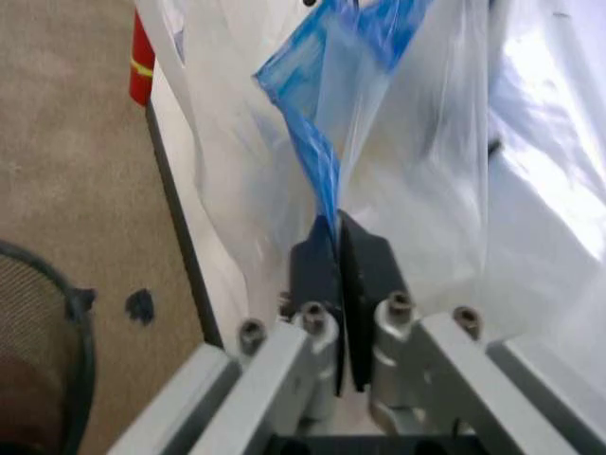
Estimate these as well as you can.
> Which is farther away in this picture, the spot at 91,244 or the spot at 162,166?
The spot at 162,166.
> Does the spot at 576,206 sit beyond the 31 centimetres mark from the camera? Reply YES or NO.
NO.
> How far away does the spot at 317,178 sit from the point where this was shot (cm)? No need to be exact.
About 13 centimetres.
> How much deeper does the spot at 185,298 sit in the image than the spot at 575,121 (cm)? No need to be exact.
About 47 centimetres.
